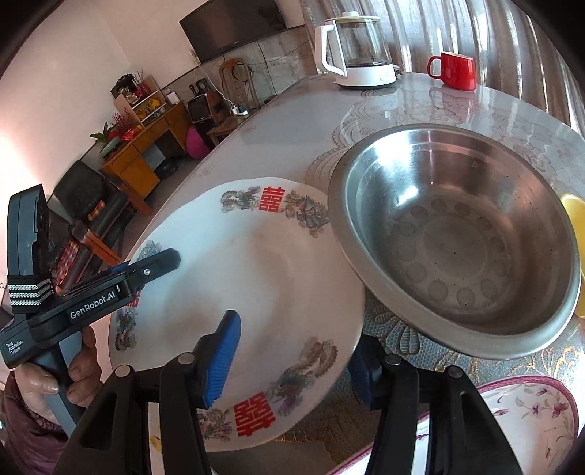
How far from the spot at pixel (x=329, y=337) is the steel bowl at (x=461, y=234), in mm? Number only.
Answer:
127
How far is the spot at pixel (x=188, y=165) to the spot at pixel (x=127, y=132), in mm? Number only.
Answer:
918
closer to camera: the spot at pixel (x=373, y=117) or the steel bowl at (x=461, y=234)?
Answer:
steel bowl at (x=461, y=234)
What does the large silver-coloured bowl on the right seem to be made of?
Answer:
It seems to be made of shiny metal, probably stainless steel.
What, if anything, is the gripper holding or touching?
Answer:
The large white floral dish
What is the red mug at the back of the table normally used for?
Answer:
Drinking hot drinks
delta depth the spot at pixel (x=188, y=165) vs the spot at pixel (x=139, y=333), in mm? Number only.
Answer:
2218
